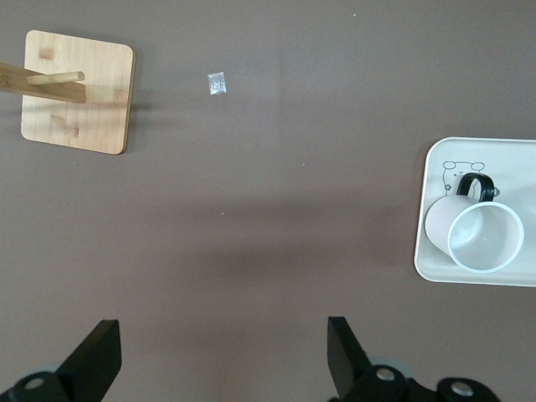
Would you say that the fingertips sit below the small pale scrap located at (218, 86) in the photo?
Yes.

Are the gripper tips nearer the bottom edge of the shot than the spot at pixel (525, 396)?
No.

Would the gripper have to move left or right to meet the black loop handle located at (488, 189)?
With the gripper as reference, the black loop handle located at (488, 189) sits to the right.

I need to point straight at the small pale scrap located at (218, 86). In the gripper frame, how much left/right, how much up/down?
The alignment correction needed for the small pale scrap located at (218, 86) in the end effector's frame is 3.4 centimetres left and 18.6 centimetres up.

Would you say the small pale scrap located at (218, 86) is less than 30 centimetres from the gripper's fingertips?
No.

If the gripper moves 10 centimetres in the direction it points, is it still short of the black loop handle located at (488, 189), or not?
Yes.

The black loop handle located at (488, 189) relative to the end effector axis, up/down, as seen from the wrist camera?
The up/down offset of the black loop handle located at (488, 189) from the tool axis, in the gripper's frame, is 4.1 centimetres up.

